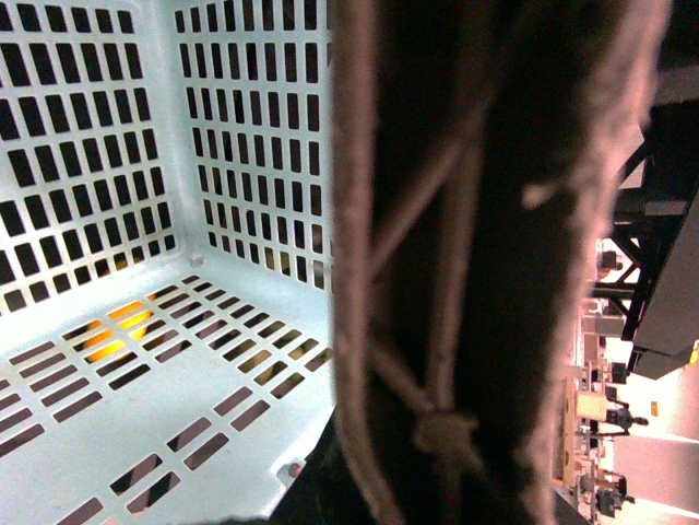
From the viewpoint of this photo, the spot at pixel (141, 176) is 0.307 meters away.
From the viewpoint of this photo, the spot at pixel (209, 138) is 0.302 meters away.
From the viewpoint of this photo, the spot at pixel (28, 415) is 0.232 meters away.
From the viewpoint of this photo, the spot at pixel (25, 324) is 0.274 meters away.
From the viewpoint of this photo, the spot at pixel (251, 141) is 0.282 meters away.
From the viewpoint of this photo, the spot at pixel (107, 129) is 0.276 meters away.
